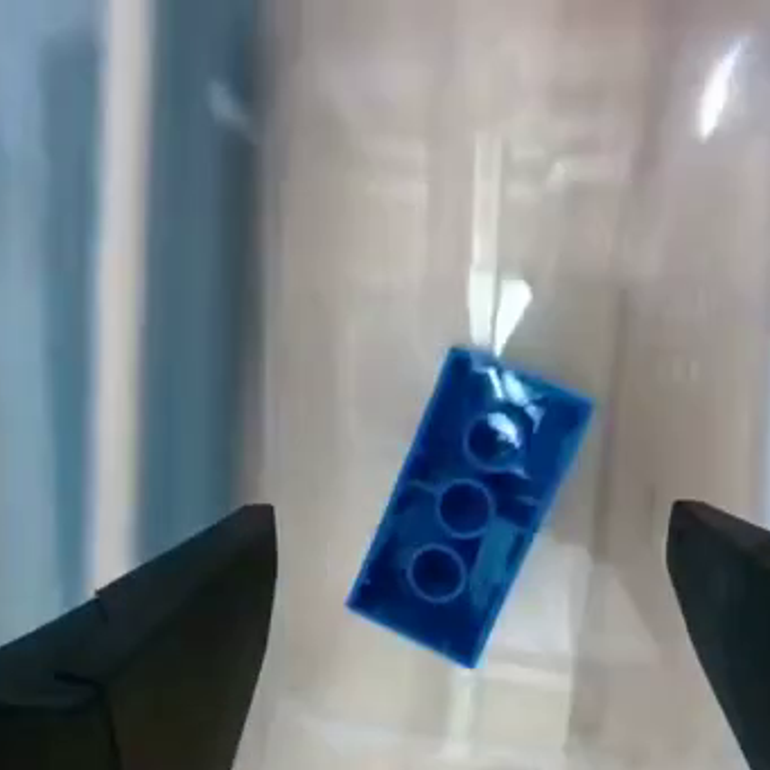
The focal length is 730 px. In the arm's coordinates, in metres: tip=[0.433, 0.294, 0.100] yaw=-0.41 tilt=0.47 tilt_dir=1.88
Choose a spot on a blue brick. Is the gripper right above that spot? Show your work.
Blue brick: pixel (470, 506)
Going straight down, the gripper lands at: (526, 503)
Offset right in the picture ≈ -0.012 m
Offset up in the picture ≈ -0.001 m
Picture right, in the arm's axes = (cos(yaw), sin(yaw)) = (cos(-0.41), sin(-0.41)) = (0.917, -0.399)
Picture up, in the arm's axes = (-sin(yaw), cos(yaw)) = (0.399, 0.917)
Move = offset right × picture right + offset up × picture up = -0.012 × (0.917, -0.399) + (-0.001) × (0.399, 0.917) = (-0.011, 0.004) m
Target = tip + move = (0.433, 0.294) + (-0.011, 0.004) = (0.422, 0.298) m
Length of the move = √((-0.011)² + 0.004²) = 0.012 m
Lined up (within 0.02 m)? 0.012 < 0.02, so yes
